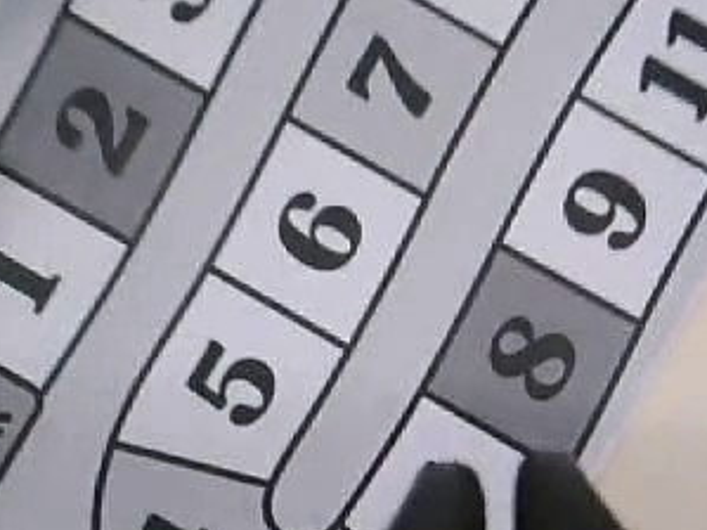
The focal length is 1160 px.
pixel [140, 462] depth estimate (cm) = 32.7
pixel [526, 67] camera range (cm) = 32.0
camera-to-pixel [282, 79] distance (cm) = 32.6
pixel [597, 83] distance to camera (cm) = 31.8
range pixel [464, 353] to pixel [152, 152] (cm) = 10.3
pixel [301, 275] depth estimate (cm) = 32.5
